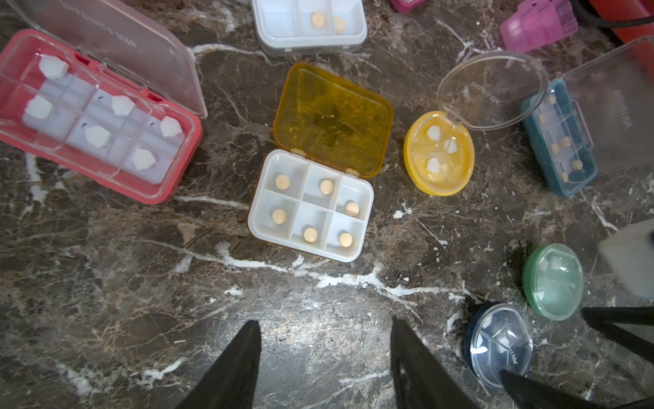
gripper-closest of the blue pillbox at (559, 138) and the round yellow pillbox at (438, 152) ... the round yellow pillbox
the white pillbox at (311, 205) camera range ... 188 millimetres
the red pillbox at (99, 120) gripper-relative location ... 154 millimetres left; 66 millimetres up; 102 millimetres forward
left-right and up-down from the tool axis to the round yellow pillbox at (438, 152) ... 113 millimetres right; 30 millimetres up
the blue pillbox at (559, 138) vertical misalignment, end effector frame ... 33 millimetres up
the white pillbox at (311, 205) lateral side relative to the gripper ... left
